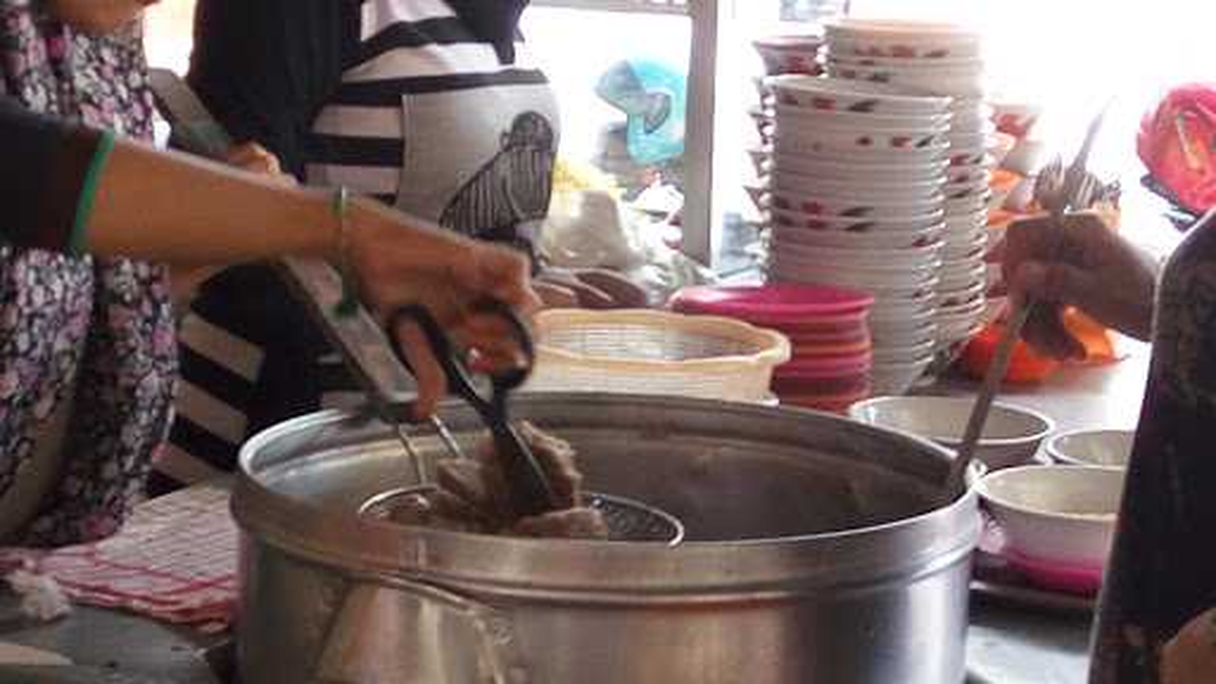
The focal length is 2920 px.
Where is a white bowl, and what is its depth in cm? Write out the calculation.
Position in the image: (951, 423)
Endpoints: (853, 407), (1043, 438)
Span in the image = √((1043 − 853)² + (438 − 407)²) = 193 px
Actual span ≈ 16.4 cm
Distance from the camera = focal length × actual span ÷ span in the image = 2920 × 16.4 ÷ 193 = 248.1 cm
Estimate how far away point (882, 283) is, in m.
2.923
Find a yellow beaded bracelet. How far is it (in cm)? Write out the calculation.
Position in the image: (343, 252)
Endpoints: (340, 188), (347, 314)
Span in the image = √((347 − 340)² + (314 − 188)²) = 126 px
Actual span ≈ 7.4 cm
Distance from the camera = focal length × actual span ÷ span in the image = 2920 × 7.4 ÷ 126 = 171.5 cm
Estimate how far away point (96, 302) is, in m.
2.168
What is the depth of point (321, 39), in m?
2.485
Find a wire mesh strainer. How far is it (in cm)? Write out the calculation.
Position in the image: (606, 504)
Endpoints: (364, 502), (682, 526)
Span in the image = √((682 − 364)² + (526 − 502)²) = 319 px
Actual span ≈ 19.8 cm
Distance from the camera = focal length × actual span ÷ span in the image = 2920 × 19.8 ÷ 319 = 181.2 cm
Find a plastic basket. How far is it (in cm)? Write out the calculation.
Position in the image: (654, 355)
Endpoints: (537, 347), (787, 359)
Span in the image = √((787 − 537)² + (359 − 347)²) = 250 px
Actual span ≈ 20.6 cm
Distance from the camera = focal length × actual span ÷ span in the image = 2920 × 20.6 ÷ 250 = 240.6 cm
